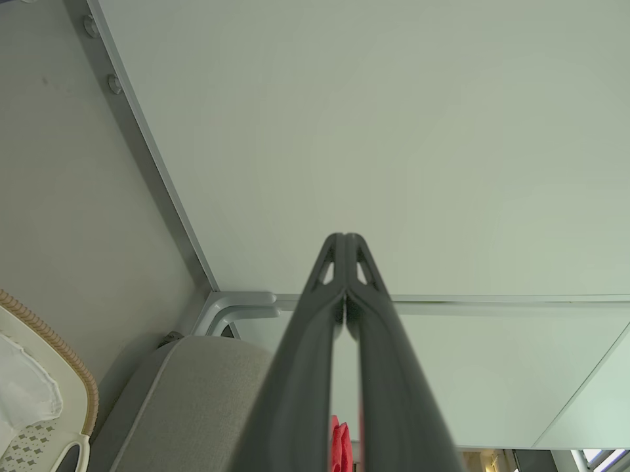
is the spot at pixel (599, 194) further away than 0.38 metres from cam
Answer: Yes
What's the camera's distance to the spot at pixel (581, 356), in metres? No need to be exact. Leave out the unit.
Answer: 0.80
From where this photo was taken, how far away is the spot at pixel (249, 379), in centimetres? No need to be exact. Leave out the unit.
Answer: 64
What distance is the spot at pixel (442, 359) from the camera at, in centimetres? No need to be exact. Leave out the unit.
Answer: 87
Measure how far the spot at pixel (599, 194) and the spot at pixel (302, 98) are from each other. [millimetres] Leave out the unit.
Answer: 607
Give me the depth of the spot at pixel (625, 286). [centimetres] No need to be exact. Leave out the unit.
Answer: 68
